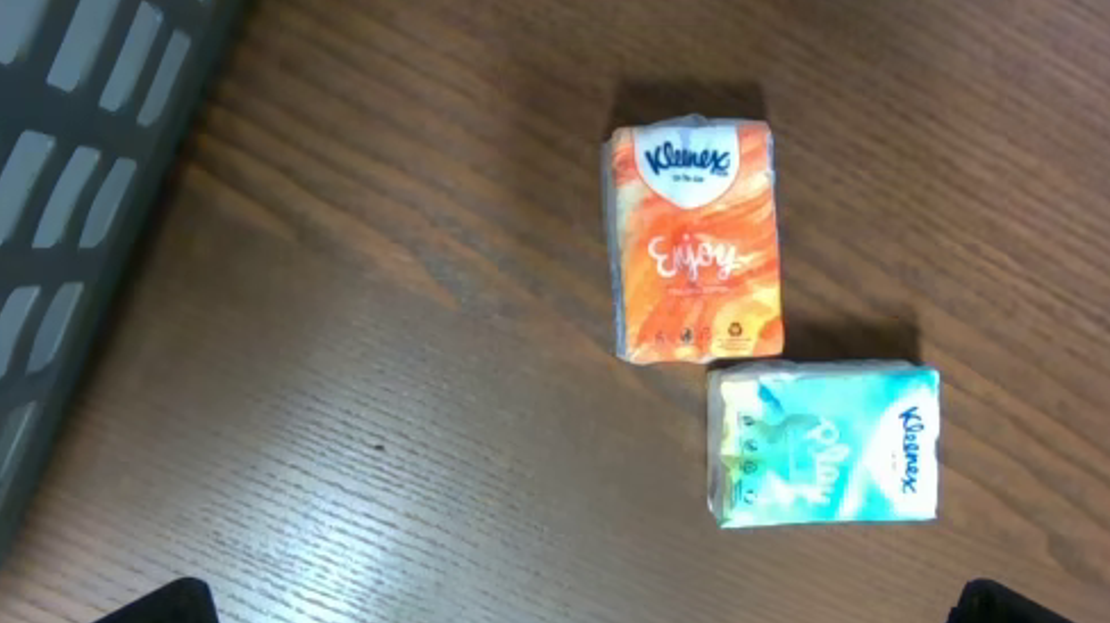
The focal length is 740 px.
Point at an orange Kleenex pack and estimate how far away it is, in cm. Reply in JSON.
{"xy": [690, 164], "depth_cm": 22.9}
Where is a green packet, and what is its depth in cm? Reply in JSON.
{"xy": [822, 428], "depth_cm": 23.6}
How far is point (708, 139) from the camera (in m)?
0.230
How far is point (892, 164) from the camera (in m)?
0.263
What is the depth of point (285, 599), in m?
0.260
